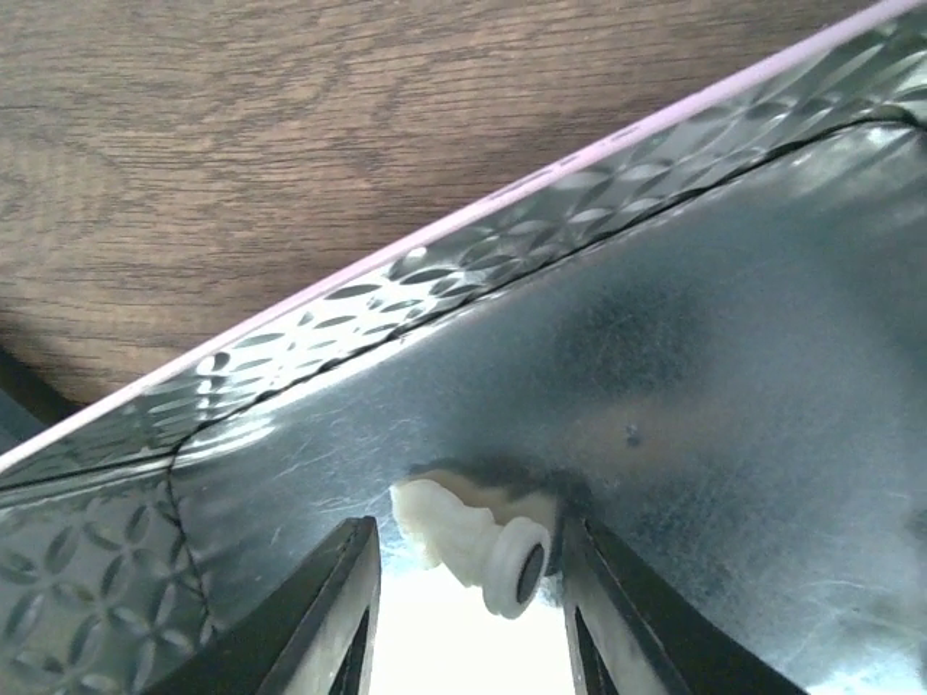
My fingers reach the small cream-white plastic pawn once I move 0.3 cm to the right, 0.3 cm down and 0.2 cm forward.
